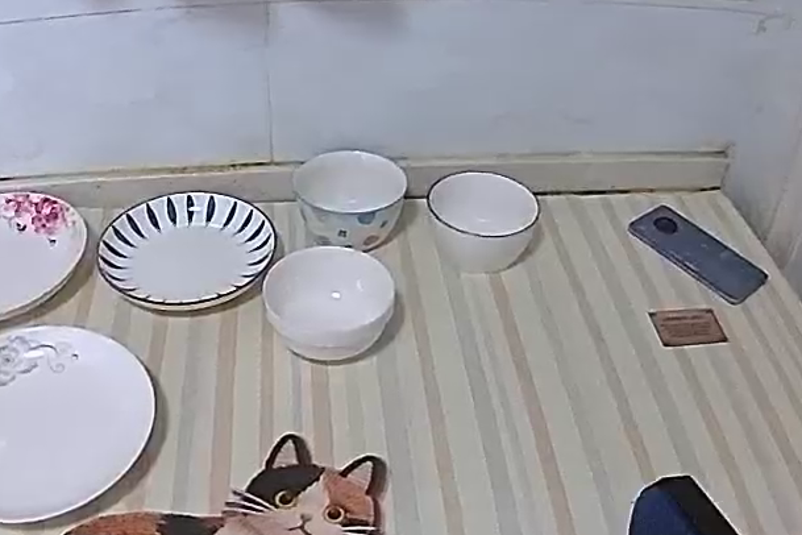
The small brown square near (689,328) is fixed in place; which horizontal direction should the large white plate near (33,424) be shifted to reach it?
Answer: right
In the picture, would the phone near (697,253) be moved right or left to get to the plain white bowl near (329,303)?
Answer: left
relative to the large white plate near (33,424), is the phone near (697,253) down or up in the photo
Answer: up
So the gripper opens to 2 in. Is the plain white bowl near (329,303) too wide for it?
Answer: Yes.
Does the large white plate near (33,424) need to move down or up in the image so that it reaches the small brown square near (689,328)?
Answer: up
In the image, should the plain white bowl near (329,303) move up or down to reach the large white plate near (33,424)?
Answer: down
